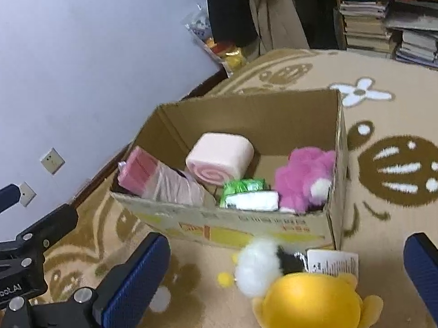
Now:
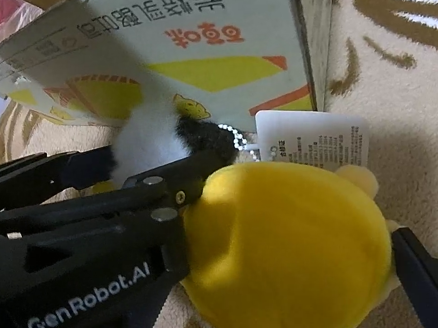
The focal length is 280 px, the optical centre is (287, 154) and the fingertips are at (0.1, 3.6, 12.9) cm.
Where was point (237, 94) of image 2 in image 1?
[300, 243]
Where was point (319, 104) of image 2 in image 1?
[336, 246]
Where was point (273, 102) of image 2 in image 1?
[316, 247]
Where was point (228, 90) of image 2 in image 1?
[297, 242]
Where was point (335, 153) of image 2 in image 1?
[343, 267]
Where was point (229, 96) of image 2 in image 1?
[297, 243]
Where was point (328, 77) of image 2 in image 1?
[342, 228]
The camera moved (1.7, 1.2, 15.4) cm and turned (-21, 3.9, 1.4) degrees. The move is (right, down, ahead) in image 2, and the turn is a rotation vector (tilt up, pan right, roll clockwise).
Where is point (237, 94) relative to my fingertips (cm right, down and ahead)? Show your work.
Same point in image 1: (300, 243)
Lens distortion: too large to triangulate
Depth by eye: about 11.2 cm
Right of the camera = (x - centre x) * depth / focal length = (237 - 287) * 11.2 / 280 = -2.0 cm
Down from the camera = (y - centre y) * depth / focal length = (94 - 154) * 11.2 / 280 = -2.4 cm
From the fingertips = (right, down, depth) - fingertips = (-2.0, -2.4, 11.2) - (0.1, 3.6, 12.9) = (-2.1, -6.0, -1.7) cm
Between the fingers? no
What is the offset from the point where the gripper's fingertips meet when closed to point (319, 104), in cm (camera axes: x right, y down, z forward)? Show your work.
Same point in image 1: (336, 246)
Lens distortion: too large to triangulate
Depth by eye: about 12.4 cm
Right of the camera = (x - centre x) * depth / focal length = (319 - 287) * 12.4 / 280 = 1.4 cm
Down from the camera = (y - centre y) * depth / focal length = (104 - 154) * 12.4 / 280 = -2.2 cm
From the fingertips = (right, down, depth) - fingertips = (1.4, -2.2, 12.4) - (0.1, 3.6, 12.9) = (1.3, -5.8, -0.5) cm
Between the fingers? no
